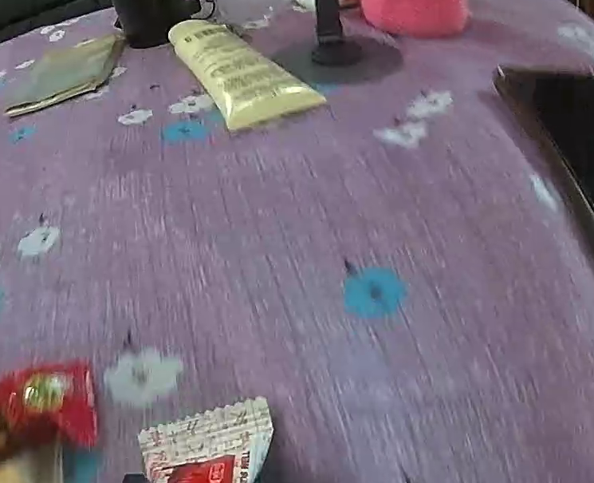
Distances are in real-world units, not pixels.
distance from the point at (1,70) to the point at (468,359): 49.2cm
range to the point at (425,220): 18.4cm
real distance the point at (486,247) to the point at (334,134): 9.4cm
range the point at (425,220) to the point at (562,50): 21.2cm
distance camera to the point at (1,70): 41.7cm
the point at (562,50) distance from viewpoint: 28.3cm
